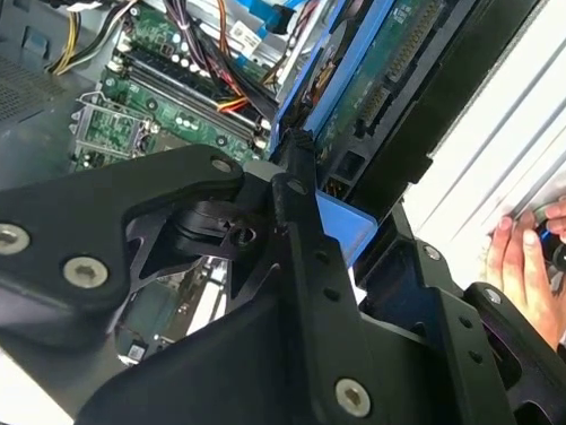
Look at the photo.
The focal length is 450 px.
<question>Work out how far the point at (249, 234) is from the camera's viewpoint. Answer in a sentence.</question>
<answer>I'd say 116 millimetres.</answer>
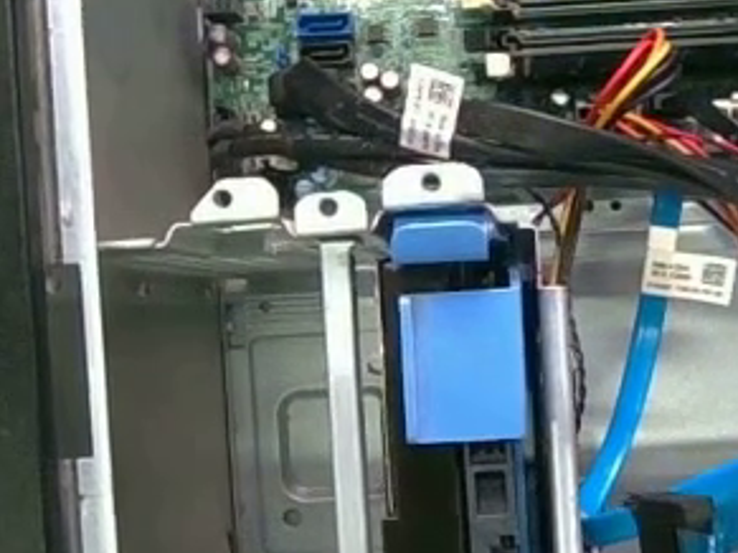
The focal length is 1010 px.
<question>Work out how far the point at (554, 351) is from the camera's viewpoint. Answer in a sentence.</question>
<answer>I'd say 182 millimetres.</answer>
